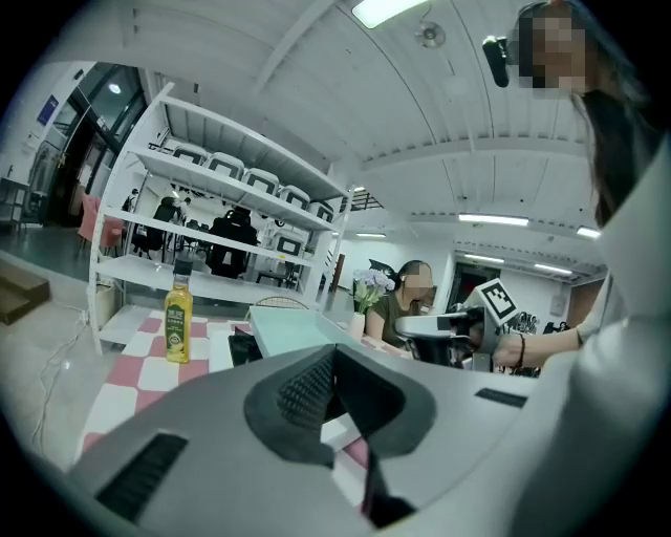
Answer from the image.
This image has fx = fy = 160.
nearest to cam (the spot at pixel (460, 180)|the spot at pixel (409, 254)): The spot at pixel (460, 180).
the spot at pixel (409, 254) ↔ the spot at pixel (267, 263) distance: 4.26 metres.
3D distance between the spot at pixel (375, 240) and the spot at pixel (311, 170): 4.60 metres.
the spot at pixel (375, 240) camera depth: 5.57 metres.
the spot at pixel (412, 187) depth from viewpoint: 2.61 metres.
